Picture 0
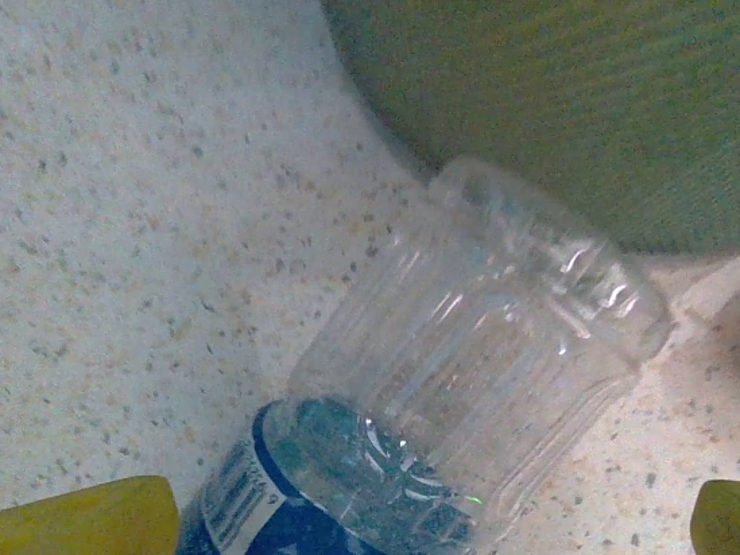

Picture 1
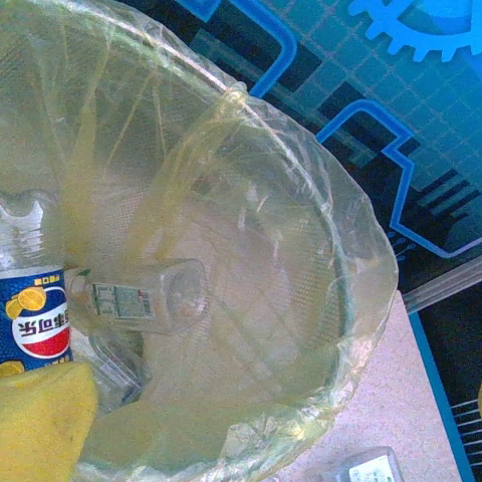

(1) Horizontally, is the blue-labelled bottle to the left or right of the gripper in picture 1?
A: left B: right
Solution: A: left
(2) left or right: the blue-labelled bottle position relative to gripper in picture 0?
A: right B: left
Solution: A: right
